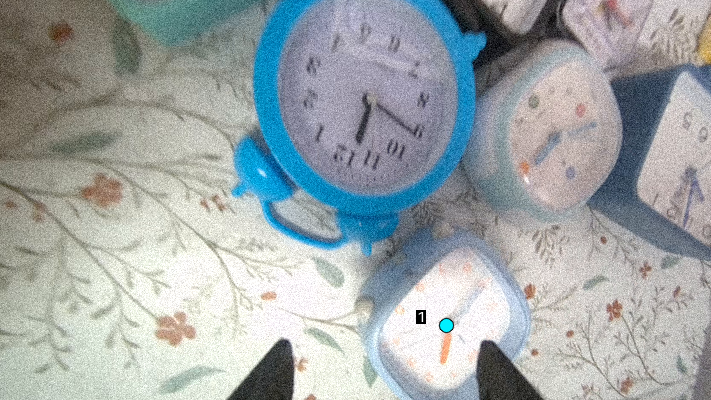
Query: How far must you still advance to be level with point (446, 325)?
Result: about 64 mm
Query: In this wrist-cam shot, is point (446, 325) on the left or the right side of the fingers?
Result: right
